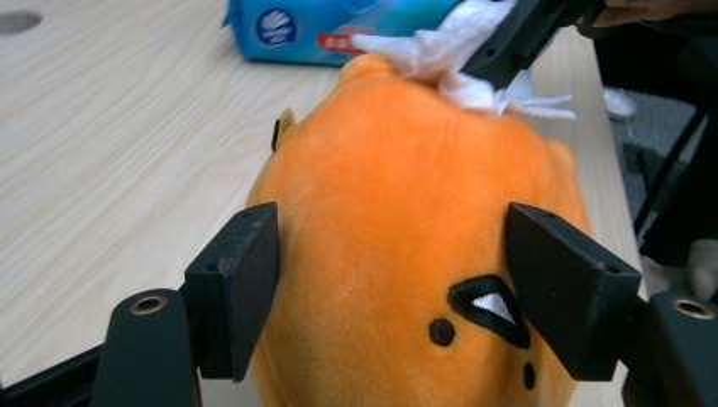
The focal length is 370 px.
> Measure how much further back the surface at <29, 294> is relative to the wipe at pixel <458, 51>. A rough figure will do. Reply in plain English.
The additional distance from the camera to the surface at <29, 294>, beyond the wipe at pixel <458, 51>, is 47 mm.
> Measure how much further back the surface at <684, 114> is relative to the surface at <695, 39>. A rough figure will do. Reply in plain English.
The additional distance from the camera to the surface at <684, 114>, beyond the surface at <695, 39>, is 1133 mm.
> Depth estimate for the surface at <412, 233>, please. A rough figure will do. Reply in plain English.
In this image, the depth of the surface at <412, 233> is roughly 87 mm.
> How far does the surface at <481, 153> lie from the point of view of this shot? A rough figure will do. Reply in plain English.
The distance from the camera to the surface at <481, 153> is 100 mm.
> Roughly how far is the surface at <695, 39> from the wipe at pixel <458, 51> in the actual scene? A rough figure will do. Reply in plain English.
The distance separating the surface at <695, 39> and the wipe at pixel <458, 51> is roughly 320 mm.
